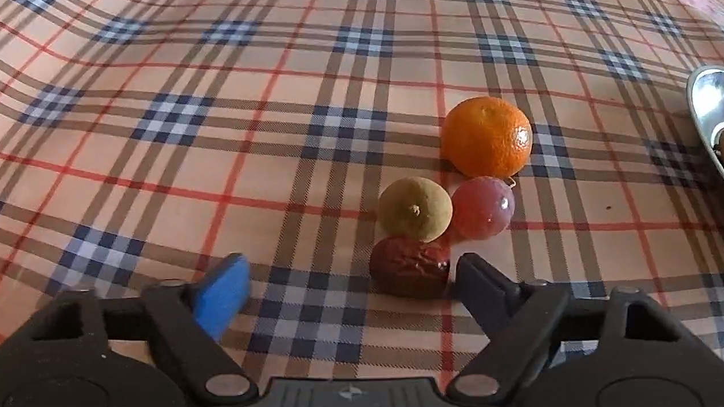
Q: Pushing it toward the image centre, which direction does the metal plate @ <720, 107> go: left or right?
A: left
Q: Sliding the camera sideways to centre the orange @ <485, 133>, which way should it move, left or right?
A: right
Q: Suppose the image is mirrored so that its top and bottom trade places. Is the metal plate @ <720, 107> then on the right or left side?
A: right
